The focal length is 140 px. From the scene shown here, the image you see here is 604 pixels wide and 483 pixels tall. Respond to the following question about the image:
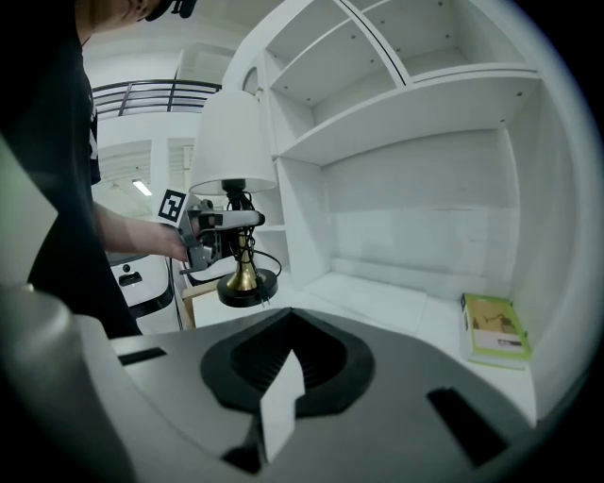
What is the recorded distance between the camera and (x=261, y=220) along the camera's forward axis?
0.835 feet

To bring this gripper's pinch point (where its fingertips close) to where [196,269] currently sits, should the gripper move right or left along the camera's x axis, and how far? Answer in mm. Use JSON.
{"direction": "left", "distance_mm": 180}

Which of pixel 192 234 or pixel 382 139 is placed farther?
pixel 382 139

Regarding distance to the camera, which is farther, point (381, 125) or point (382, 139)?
point (382, 139)

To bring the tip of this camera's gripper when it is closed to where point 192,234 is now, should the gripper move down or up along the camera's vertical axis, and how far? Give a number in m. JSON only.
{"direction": "up", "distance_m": 0.061}

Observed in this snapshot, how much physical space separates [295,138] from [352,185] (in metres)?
0.29

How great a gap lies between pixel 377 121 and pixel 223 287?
0.52 metres

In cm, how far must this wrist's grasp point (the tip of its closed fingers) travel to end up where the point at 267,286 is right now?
16.9

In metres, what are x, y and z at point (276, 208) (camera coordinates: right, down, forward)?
(-0.119, -0.160, 0.737)

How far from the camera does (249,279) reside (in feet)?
0.86

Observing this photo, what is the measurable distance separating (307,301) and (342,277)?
199mm

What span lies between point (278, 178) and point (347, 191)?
0.919ft

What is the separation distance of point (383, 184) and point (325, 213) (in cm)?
26.7

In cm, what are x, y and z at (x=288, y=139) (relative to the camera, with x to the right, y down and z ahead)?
(-4.2, -37.5, 46.8)

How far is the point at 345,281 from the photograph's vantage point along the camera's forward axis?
0.54 metres

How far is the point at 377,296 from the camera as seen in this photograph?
0.41 metres

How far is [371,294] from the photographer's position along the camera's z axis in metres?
0.43

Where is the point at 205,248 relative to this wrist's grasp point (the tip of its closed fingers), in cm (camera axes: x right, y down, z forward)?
(-16.3, -3.6, 12.3)

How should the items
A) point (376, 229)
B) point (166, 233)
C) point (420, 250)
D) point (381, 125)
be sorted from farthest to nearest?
point (376, 229)
point (420, 250)
point (381, 125)
point (166, 233)

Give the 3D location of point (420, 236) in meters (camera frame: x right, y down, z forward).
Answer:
(0.388, -0.010, 0.378)

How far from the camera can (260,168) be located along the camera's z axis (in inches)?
7.72

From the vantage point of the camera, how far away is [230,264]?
1091 millimetres

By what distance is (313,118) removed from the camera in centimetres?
55.4

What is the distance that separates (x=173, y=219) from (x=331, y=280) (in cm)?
55.1

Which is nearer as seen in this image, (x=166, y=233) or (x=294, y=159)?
(x=166, y=233)

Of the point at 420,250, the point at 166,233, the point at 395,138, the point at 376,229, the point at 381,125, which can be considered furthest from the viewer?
the point at 376,229

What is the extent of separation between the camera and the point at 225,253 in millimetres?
280
